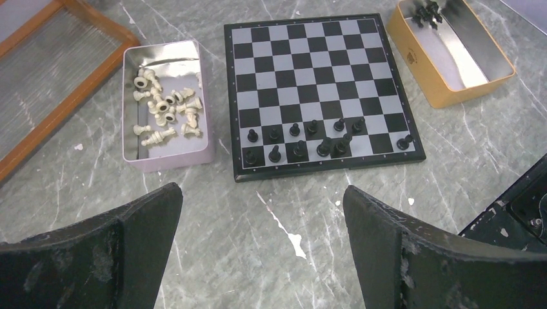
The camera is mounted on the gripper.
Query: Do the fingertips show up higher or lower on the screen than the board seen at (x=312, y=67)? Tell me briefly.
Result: In the image, the fingertips appear lower than the board seen at (x=312, y=67).
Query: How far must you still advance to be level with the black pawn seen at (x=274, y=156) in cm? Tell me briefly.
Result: About 16.7 cm along the axis.
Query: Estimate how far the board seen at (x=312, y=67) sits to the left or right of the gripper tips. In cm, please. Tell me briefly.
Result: Estimate: 6.8 cm to the right.
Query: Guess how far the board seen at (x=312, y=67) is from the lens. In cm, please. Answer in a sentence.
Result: It's roughly 45.7 cm from the lens.
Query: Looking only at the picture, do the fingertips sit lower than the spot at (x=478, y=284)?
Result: No.
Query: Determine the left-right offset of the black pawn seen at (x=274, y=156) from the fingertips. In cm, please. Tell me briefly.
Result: Should be 0.7 cm to the right.
